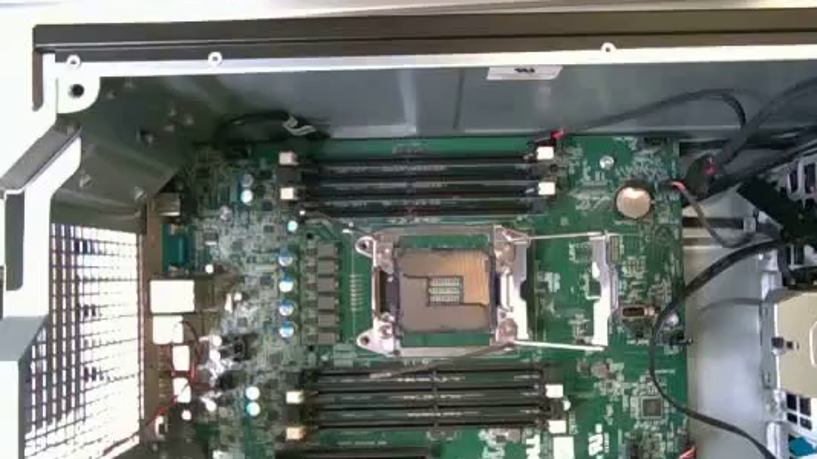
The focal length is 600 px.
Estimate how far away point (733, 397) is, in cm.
36.7
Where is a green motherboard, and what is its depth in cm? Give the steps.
Pixel: (320, 450)
Edges: (211, 365), (650, 324)
Span in pixels = √((650 - 211)² + (365 - 324)²) = 441 px
Actual span ≈ 26.0 cm
Depth = focal length × actual span / span in pixels = 600 × 26.0 / 441 = 35.4 cm
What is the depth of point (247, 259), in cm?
35.9
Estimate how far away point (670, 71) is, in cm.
22.5
